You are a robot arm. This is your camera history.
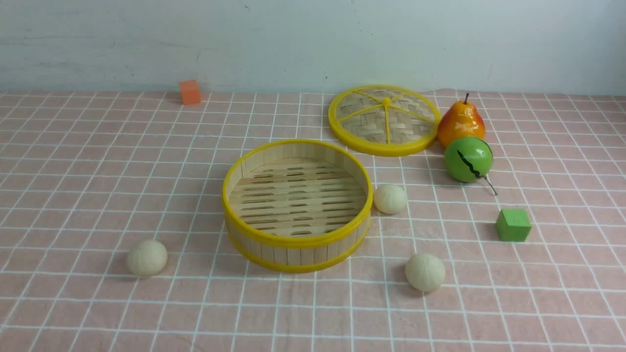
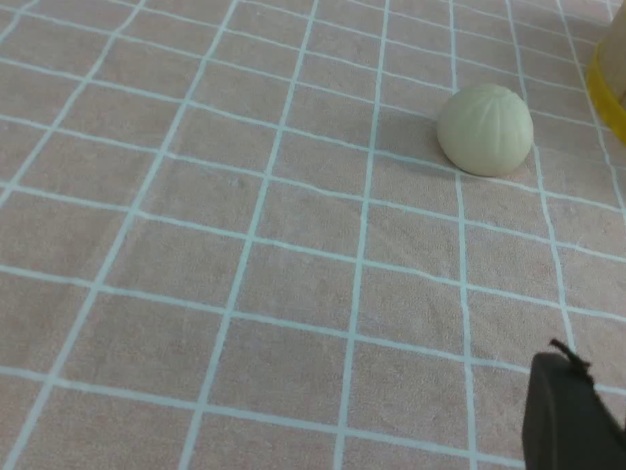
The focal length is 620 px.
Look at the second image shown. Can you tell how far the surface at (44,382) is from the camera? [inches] 8.2 inches.
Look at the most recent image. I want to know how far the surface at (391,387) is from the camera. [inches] 9.0 inches.
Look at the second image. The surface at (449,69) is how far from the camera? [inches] 15.6 inches.
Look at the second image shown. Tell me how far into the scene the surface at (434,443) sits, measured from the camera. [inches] 8.5 inches.
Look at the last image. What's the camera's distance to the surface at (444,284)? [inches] 10.5 inches.
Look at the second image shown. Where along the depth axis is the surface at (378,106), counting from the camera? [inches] 13.8 inches.
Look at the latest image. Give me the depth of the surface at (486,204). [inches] 12.2 inches.
